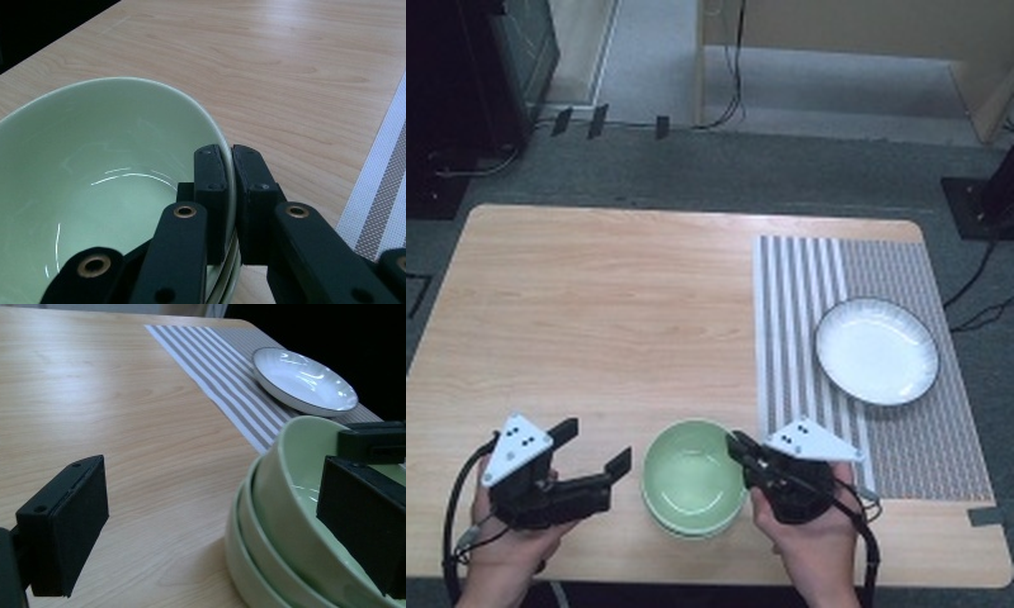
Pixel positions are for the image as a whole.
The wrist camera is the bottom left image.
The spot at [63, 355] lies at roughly 35.5 cm from the camera.
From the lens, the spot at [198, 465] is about 28.7 cm away.
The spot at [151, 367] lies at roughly 39.5 cm from the camera.
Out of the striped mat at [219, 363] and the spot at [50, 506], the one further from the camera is the striped mat at [219, 363].
